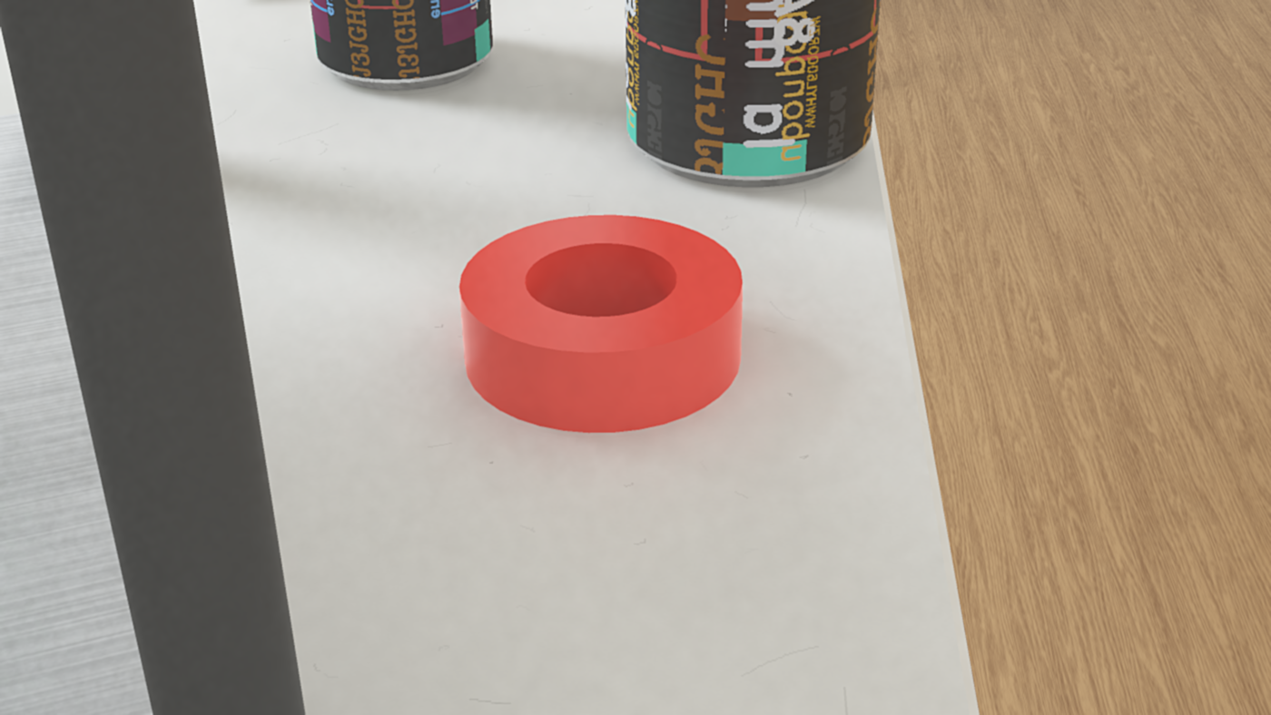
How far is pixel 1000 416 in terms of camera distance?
66.57 inches

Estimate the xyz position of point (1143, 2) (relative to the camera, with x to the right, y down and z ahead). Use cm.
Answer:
(82.6, -57.8, 271.3)

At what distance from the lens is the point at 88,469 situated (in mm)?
303

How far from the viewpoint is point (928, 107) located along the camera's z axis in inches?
92.87

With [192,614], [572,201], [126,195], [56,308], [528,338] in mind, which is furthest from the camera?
[572,201]

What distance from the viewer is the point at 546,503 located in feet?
1.03

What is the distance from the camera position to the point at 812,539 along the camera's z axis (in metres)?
0.30

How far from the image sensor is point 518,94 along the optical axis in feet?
1.59

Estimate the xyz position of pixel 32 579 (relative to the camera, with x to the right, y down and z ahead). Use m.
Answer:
(-0.100, 0.037, 0.277)

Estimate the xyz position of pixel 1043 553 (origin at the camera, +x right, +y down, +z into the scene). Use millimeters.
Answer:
(367, 177, 1501)

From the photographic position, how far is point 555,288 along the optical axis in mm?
365

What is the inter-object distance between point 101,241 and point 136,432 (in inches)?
1.00

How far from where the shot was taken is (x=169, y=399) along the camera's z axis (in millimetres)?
195

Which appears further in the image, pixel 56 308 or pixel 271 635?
pixel 56 308

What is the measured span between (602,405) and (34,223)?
0.15 m

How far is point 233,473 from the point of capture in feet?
0.67

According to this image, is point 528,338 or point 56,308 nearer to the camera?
point 528,338

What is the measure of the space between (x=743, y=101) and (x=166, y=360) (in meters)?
0.24

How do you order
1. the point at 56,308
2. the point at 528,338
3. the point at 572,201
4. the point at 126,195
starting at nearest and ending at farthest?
the point at 126,195, the point at 528,338, the point at 56,308, the point at 572,201

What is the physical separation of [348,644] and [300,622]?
11 millimetres

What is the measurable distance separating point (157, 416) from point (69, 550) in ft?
0.33

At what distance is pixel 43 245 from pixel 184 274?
208 mm
